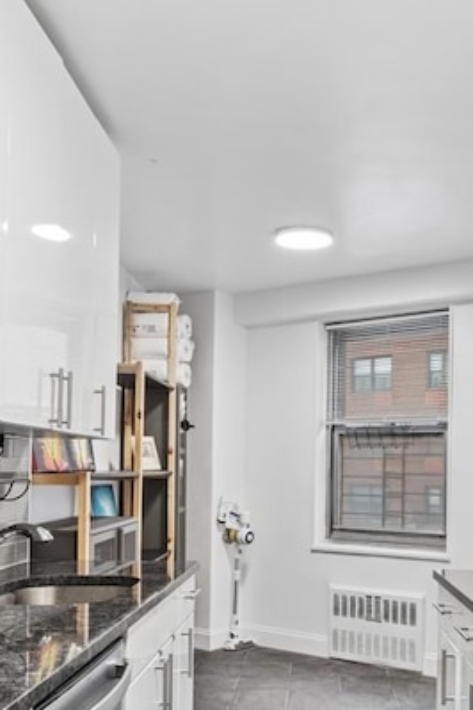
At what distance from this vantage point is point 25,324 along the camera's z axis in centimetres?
231

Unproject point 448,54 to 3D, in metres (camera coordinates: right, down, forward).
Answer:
(0.66, -0.91, 2.72)

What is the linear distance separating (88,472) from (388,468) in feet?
9.20

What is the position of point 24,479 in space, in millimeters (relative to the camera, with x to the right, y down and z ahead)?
(-736, 451, 3092)

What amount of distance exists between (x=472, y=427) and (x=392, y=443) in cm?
63

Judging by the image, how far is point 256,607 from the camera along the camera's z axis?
6071 mm

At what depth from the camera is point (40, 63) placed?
2.53 metres

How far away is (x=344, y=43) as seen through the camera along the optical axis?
271cm

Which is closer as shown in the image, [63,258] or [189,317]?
[63,258]

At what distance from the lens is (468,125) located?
323cm

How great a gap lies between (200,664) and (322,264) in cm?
271

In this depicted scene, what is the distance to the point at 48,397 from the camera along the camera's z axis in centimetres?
249

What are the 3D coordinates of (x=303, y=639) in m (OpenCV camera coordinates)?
(0.46, 1.99, 5.74)

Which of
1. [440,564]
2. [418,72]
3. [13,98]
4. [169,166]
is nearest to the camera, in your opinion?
[13,98]

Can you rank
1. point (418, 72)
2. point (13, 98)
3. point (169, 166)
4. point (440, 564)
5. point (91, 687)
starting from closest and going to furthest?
1. point (91, 687)
2. point (13, 98)
3. point (418, 72)
4. point (169, 166)
5. point (440, 564)

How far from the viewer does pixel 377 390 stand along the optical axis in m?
5.75

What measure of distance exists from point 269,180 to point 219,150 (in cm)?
39

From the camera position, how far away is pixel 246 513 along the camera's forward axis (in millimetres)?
6205

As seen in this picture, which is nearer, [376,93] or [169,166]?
[376,93]

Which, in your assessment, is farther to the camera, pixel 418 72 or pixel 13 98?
pixel 418 72

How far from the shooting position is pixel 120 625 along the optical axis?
2002 millimetres

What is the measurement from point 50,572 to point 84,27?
1859 mm

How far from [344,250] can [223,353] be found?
4.84 ft
